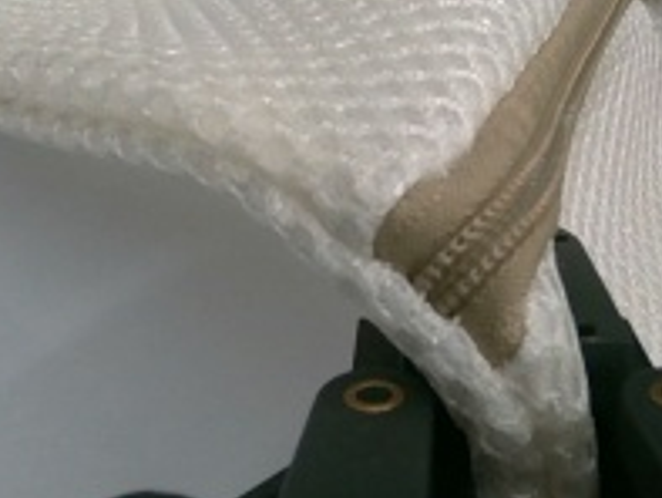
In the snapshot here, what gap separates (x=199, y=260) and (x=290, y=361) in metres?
0.022

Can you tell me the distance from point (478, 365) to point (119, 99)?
0.165 ft

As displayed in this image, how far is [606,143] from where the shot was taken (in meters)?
0.162

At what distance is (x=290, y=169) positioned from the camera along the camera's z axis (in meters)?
0.081

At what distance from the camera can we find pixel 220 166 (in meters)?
0.083

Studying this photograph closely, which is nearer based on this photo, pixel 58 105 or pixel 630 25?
pixel 58 105

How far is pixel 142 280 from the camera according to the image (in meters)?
0.131

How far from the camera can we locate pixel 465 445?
3.00 inches

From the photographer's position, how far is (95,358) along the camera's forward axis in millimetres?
120

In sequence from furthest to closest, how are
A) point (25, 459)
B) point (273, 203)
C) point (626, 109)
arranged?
point (626, 109)
point (25, 459)
point (273, 203)

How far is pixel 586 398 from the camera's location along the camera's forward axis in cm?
7.2

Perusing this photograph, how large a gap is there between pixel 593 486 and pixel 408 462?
22 mm

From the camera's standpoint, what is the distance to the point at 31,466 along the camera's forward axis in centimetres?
10.9

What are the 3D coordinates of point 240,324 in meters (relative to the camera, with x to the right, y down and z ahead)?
(-0.015, 0.013, 0.126)

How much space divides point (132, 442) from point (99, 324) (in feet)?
0.070

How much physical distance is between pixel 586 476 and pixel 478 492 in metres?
0.013

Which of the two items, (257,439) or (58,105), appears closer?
(58,105)

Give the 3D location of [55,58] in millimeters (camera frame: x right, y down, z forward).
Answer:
(-32, -23, 90)

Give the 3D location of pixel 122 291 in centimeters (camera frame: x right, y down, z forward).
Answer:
(-3.5, 0.7, 12.9)

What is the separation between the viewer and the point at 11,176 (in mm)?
134

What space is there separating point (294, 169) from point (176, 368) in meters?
0.055

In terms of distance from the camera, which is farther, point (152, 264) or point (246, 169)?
point (152, 264)

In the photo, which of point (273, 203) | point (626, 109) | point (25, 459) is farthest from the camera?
point (626, 109)
